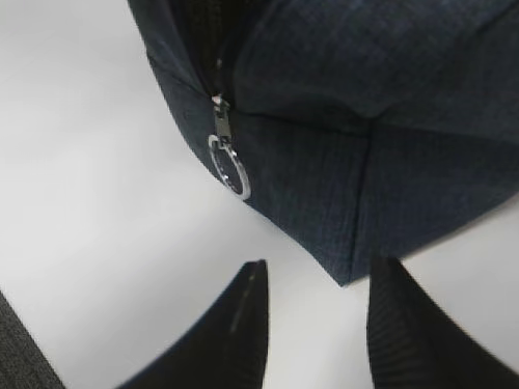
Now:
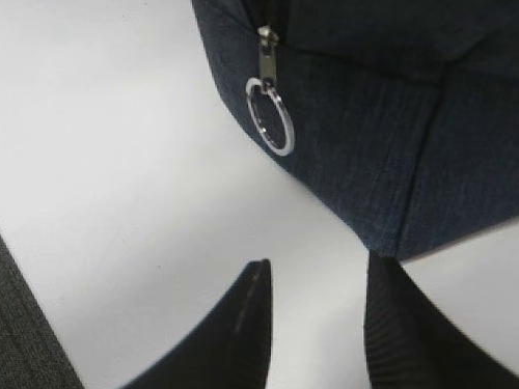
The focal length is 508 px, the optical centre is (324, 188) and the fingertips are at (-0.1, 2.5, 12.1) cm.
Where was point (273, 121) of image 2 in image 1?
[231, 170]
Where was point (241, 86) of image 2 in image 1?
[203, 140]
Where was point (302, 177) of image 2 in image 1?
[264, 214]
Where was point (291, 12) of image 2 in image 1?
[236, 86]
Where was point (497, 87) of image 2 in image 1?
[415, 134]
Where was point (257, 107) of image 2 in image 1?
[219, 158]
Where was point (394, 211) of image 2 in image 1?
[344, 238]
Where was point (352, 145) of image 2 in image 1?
[302, 186]
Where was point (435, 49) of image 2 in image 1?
[358, 109]
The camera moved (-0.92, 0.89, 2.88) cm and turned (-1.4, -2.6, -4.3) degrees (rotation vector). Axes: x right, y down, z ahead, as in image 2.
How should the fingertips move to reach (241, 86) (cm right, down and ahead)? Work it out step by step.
Same point in image 1: (203, 140)
Lens distortion: small
With the camera's turn undone = (203, 140) rotated by (1.4, 2.6, 4.3) degrees = (231, 120)
Parallax in y = 120 − 86 = 34 px
Pixels from centre = 120 − 188 = -68 px
Depth = (focal length × move down − pixels from centre × move ahead) ÷ parallax = (508 × 0.89 − (-68) × 2.88) ÷ 34 = (452.12 − (-195.84)) ÷ 34 = 647.96 ÷ 34 = 19.1 cm
Right of the camera = (x − centre x) × depth ÷ focal length = (241 − 324) × 19.1 ÷ 508 = -3.1 cm
Down from the camera = (y − centre y) × depth ÷ focal length = (86 − 188) × 19.1 ÷ 508 = -3.8 cm
From the fingertips = (right, down, depth) − fingertips = (-3.1, -3.8, 19.1) − (-0.1, 2.5, 12.1) = (-3.0, -6.3, 7.0) cm
Would the fingertips close on that exact spot? no
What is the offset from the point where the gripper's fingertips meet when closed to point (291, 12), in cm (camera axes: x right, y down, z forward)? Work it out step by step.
Same point in image 1: (236, 86)
Lens distortion: small
With the camera's turn undone = (236, 86) rotated by (1.4, 2.6, 4.3) degrees = (267, 68)
Parallax in y = 68 − 12 = 56 px
Pixels from centre = 68 − 188 = -120 px
Depth = (focal length × move down − pixels from centre × move ahead) ÷ parallax = (508 × 0.89 − (-120) × 2.88) ÷ 56 = (452.12 − (-345.6)) ÷ 56 = 797.72 ÷ 56 = 14.2 cm
Right of the camera = (x − centre x) × depth ÷ focal length = (291 − 324) × 14.2 ÷ 508 = -0.9 cm
Down from the camera = (y − centre y) × depth ÷ focal length = (12 − 188) × 14.2 ÷ 508 = -4.9 cm
From the fingertips = (right, down, depth) − fingertips = (-0.9, -4.9, 14.2) − (-0.1, 2.5, 12.1) = (-0.8, -7.4, 2.1) cm
Would the fingertips close on that exact spot? no
